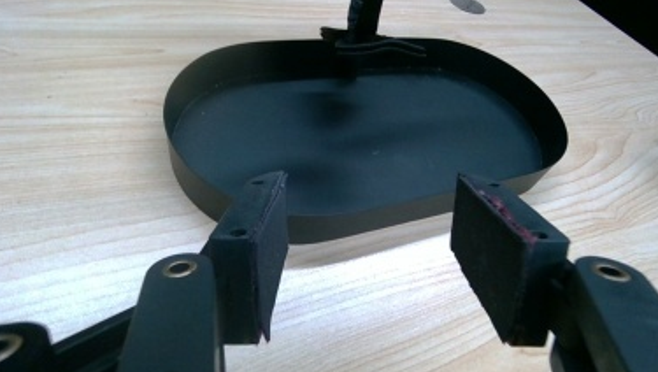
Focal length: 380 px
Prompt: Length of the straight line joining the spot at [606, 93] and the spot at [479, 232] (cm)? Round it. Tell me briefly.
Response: 43 cm or so.

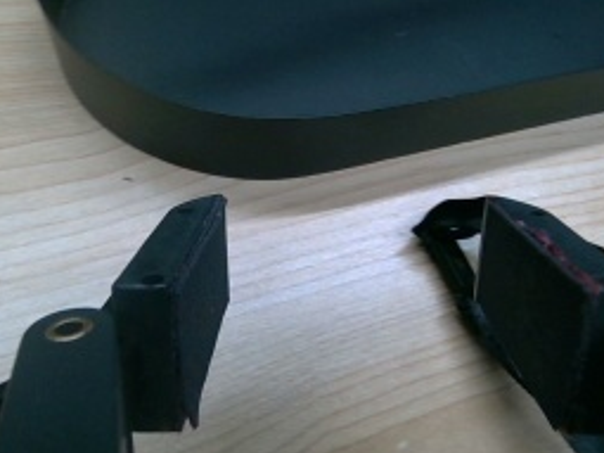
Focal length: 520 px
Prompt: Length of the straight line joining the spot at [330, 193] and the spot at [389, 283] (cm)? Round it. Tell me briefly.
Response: 4 cm or so.

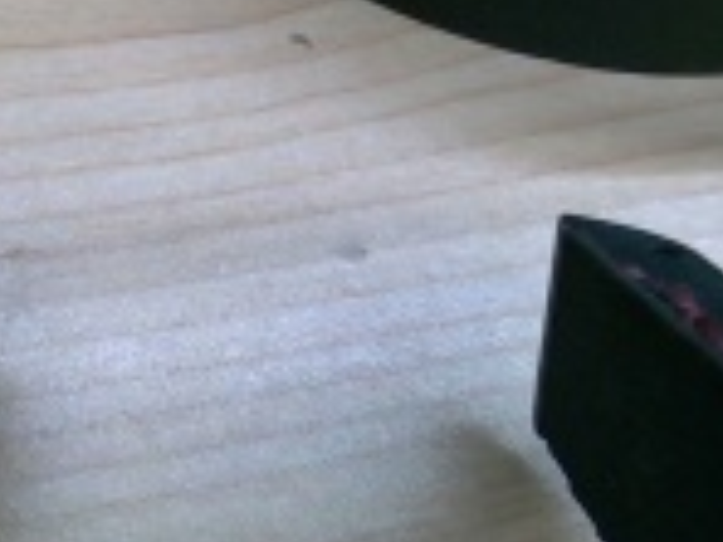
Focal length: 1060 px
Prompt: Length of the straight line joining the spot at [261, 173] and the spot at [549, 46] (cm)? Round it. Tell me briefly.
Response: 4 cm or so.

